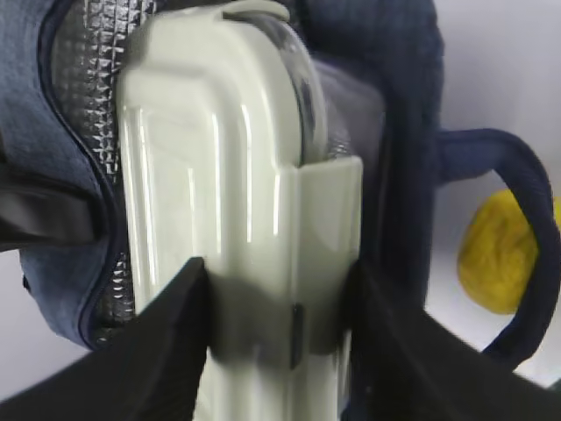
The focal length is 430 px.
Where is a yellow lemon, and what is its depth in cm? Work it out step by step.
Pixel: (500, 247)
Edge pixels: (479, 304), (517, 204)
Apparent size = √((517 − 479)² + (304 − 204)²) = 107 px
Real size ≈ 5.5 cm
Depth = focal length × real size ÷ apparent size = 430 × 5.5 ÷ 107 = 22.1 cm
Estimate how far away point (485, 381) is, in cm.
6.5
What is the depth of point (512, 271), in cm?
20.0
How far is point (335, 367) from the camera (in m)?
0.108
